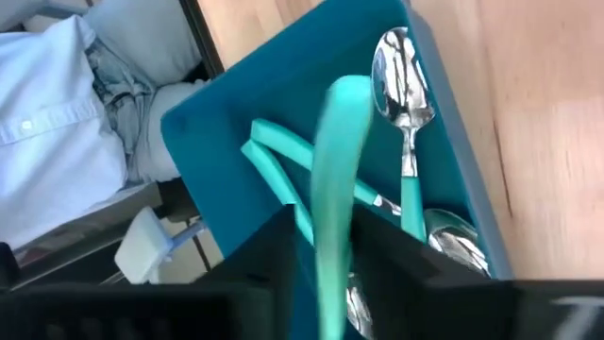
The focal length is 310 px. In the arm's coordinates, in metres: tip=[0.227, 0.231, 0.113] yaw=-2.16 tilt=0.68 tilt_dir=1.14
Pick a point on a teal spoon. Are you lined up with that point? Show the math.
Teal spoon: pixel (332, 179)
Where the gripper would land if lowered straight down: (330, 220)
Error right in the picture ≈ 0.001 m
Error up in the picture ≈ 0.017 m
Picture right, in the arm's axes = (cos(yaw), sin(yaw)) = (cos(-2.16), sin(-2.16)) = (-0.556, -0.831)
Picture up, in the arm's axes = (-sin(yaw), cos(yaw)) = (0.831, -0.556)
Move = error right * picture right + error up * picture up = 0.001 * (-0.556, -0.831) + 0.017 * (0.831, -0.556) = (0.014, -0.010) m
New position = tip + move = (0.227, 0.231) + (0.014, -0.010) = (0.241, 0.221) m
Length of the move = sqrt(0.014^2 + (-0.010)^2) = 0.017 m
Lined up (within 0.02 m)? 0.017 < 0.02, so yes
